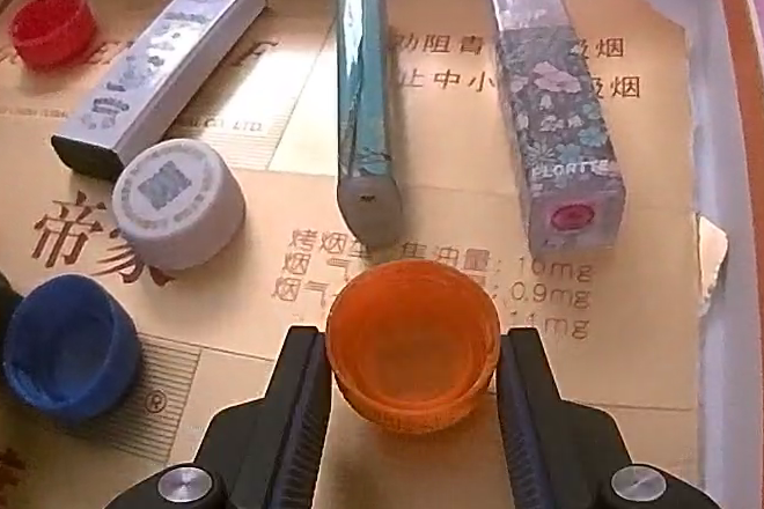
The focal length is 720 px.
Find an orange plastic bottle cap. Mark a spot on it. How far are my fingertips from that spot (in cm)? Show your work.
Where the fingertips would meet: pixel (425, 360), depth ≈ 12.9 cm
Orange plastic bottle cap: pixel (416, 342), depth ≈ 12.7 cm
Ahead = object depth - fingertip depth = 12.7 - 12.9 = -0.2 cm
Right of the fingertips ≈ -0.2 cm
Down from the fingertips ≈ -0.4 cm
Straight-line distance = sqrt(ahead^2 + right^2 + down^2) = sqrt((-0.2)^2 + (-0.2)^2 + (-0.4)^2) = 0.5 cm
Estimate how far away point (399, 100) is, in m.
0.184
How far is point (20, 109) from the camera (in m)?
0.202
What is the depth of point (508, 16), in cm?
17.4
